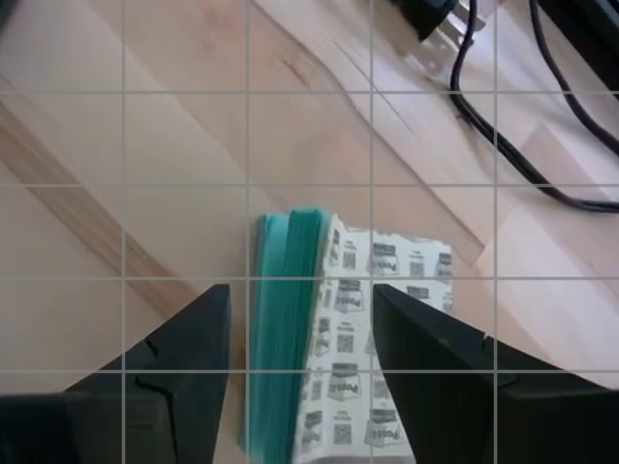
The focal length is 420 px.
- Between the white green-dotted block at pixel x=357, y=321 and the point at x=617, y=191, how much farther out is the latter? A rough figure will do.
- About 74 millimetres.
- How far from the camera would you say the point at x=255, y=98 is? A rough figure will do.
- About 157 millimetres.
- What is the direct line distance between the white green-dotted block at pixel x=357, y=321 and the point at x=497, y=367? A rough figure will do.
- About 82 millimetres.
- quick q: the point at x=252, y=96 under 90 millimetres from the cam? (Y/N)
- N.
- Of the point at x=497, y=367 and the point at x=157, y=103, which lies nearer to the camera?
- The point at x=497, y=367.
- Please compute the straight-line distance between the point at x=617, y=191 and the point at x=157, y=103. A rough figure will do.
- About 223 millimetres.
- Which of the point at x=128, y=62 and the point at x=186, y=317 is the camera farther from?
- The point at x=128, y=62.
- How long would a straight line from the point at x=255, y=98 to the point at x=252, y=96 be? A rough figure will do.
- About 2 millimetres.
